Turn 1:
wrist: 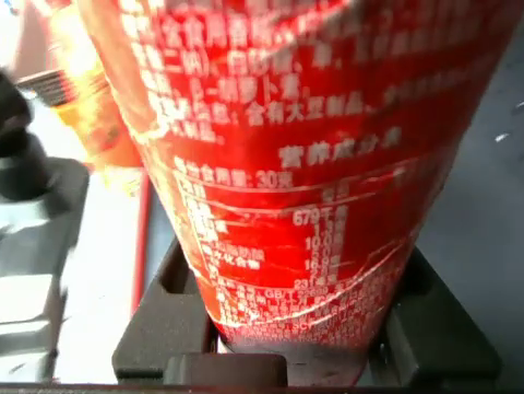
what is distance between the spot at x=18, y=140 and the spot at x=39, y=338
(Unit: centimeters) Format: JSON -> {"result_cm": 23.4}
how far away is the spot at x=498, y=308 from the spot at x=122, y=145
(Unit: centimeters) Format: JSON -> {"result_cm": 27.7}
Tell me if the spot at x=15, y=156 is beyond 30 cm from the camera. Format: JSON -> {"result": true}
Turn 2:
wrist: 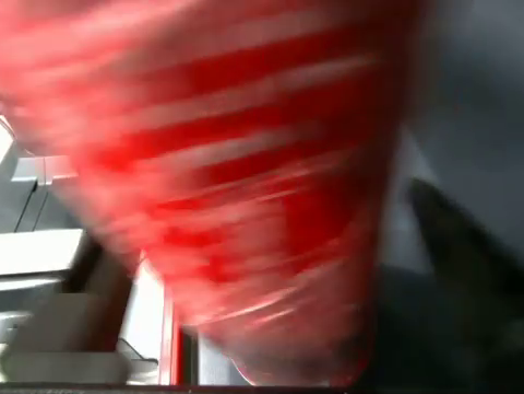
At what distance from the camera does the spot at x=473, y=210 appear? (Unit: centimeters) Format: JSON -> {"result_cm": 20.1}
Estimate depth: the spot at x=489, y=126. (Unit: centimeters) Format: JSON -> {"result_cm": 23.6}
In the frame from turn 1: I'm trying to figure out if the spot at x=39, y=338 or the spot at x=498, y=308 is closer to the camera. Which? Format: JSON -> {"result": "spot at x=498, y=308"}
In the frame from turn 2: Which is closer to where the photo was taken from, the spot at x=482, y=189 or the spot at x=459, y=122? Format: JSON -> {"result": "spot at x=482, y=189"}
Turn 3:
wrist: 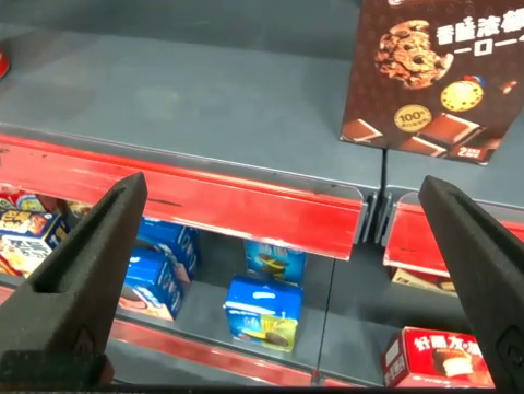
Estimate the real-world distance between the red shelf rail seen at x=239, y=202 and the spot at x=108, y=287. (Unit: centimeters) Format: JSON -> {"result_cm": 14.5}
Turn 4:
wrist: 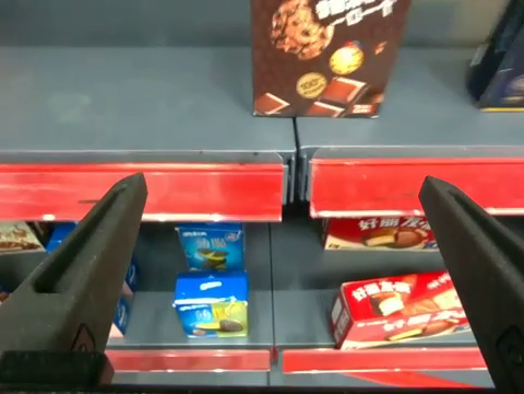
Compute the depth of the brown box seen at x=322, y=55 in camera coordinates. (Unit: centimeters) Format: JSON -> {"result_cm": 22.1}
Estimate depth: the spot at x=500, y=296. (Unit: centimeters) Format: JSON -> {"result_cm": 8.3}
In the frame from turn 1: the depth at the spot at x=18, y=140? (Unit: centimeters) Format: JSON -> {"result_cm": 42.8}
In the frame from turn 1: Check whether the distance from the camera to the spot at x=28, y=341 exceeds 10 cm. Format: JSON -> {"result": true}
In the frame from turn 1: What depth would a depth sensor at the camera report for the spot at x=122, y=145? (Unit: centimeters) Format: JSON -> {"result_cm": 25.7}
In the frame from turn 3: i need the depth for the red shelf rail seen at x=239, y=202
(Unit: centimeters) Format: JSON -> {"result_cm": 23.1}
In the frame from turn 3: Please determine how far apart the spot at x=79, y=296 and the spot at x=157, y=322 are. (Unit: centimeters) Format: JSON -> {"result_cm": 56.2}
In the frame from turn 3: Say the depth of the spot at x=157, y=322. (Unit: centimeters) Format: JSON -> {"result_cm": 58.6}
